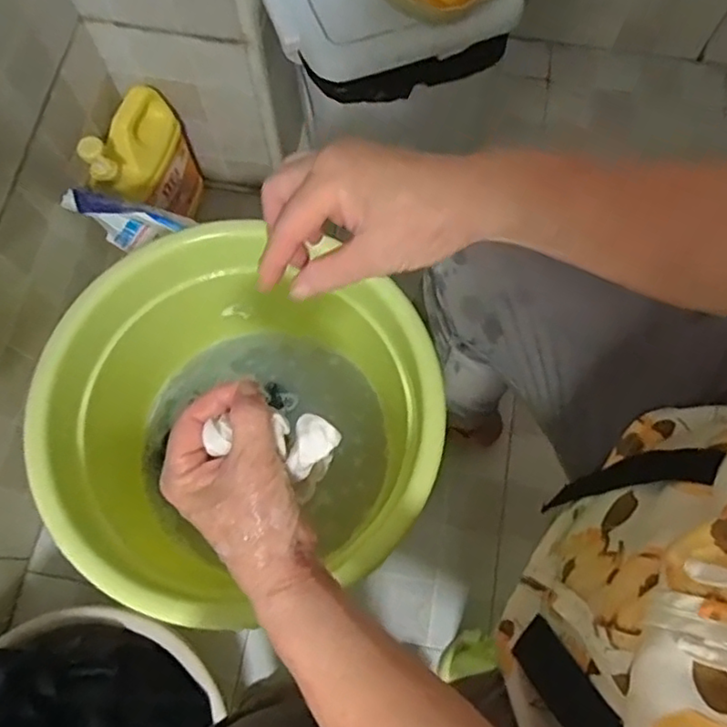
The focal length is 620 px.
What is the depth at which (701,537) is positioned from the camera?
278 millimetres

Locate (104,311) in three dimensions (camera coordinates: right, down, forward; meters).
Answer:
(-0.240, -0.049, 0.578)

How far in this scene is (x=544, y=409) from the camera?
1.634ft

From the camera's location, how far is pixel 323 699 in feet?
1.049

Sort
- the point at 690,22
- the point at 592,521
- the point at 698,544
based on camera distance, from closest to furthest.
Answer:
the point at 698,544, the point at 592,521, the point at 690,22

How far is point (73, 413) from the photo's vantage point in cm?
55.4

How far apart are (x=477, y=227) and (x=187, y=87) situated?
0.649 metres

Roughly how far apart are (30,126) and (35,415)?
322 millimetres

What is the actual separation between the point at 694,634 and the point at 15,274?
713mm

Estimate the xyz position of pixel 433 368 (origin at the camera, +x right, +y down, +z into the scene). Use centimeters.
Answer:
(6.3, 0.5, 56.7)

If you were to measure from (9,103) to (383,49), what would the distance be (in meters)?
0.387

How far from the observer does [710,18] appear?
38.82 inches

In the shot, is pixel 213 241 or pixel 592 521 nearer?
pixel 592 521

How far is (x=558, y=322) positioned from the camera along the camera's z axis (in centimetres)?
46.6

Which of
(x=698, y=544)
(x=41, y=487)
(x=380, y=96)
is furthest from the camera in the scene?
(x=380, y=96)

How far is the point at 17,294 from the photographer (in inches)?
27.59

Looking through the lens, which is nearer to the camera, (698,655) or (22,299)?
(698,655)

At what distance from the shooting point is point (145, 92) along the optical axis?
2.563ft

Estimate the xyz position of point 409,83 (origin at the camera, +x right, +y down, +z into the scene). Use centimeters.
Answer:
(5.2, -31.5, 70.2)

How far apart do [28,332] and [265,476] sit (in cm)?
51.5

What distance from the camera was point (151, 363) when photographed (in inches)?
48.04

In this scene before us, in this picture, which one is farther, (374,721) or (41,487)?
(41,487)

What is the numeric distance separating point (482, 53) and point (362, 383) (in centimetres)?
40.1
